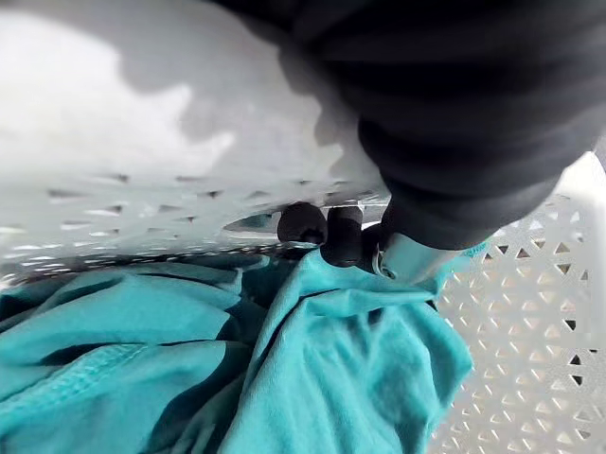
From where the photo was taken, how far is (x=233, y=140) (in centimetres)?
5.4

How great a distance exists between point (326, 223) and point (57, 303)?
11.1cm

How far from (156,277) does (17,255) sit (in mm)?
45

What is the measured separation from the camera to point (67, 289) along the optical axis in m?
0.115

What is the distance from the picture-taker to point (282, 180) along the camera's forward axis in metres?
0.068

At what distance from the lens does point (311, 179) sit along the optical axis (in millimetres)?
71

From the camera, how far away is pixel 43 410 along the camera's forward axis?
0.329ft

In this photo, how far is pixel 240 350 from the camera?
13.3 centimetres

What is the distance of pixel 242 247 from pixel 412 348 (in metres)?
0.106

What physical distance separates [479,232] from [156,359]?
0.124 m

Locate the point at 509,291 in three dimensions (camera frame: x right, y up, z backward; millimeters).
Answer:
(123, -34, -177)

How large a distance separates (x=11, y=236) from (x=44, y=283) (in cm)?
7.0

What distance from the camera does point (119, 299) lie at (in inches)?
4.42

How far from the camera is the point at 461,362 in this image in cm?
16.0

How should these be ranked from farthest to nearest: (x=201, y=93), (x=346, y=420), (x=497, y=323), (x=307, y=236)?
1. (x=497, y=323)
2. (x=346, y=420)
3. (x=307, y=236)
4. (x=201, y=93)

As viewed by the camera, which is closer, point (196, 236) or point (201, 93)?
point (201, 93)

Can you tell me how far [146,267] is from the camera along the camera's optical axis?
0.136 meters

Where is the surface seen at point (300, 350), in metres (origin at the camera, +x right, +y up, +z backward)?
(-0.005, -0.052, -0.131)

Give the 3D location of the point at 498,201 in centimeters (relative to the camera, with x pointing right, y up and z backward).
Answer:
(3.6, 0.7, -5.6)

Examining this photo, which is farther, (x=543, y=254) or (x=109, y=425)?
(x=543, y=254)

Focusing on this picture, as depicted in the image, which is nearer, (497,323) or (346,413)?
(346,413)

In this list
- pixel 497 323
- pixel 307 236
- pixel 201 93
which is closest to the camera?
pixel 201 93
